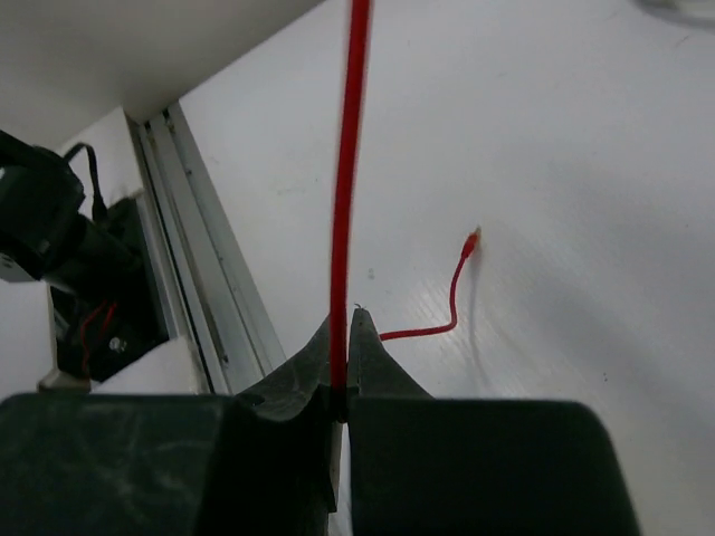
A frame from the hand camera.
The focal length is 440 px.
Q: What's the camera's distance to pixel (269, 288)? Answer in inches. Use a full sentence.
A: Pixel (269, 288) lies at roughly 13.6in from the camera.
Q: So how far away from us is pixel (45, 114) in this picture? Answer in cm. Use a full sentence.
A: In this image, the depth of pixel (45, 114) is roughly 54.9cm.
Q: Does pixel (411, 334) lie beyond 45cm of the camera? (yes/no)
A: No.
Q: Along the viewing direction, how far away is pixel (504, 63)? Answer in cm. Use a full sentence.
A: Seen from the camera, pixel (504, 63) lies at a depth of 38.3cm.
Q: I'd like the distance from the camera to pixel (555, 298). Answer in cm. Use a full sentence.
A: Pixel (555, 298) has a depth from the camera of 26.5cm.
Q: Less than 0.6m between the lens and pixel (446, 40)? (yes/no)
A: Yes.
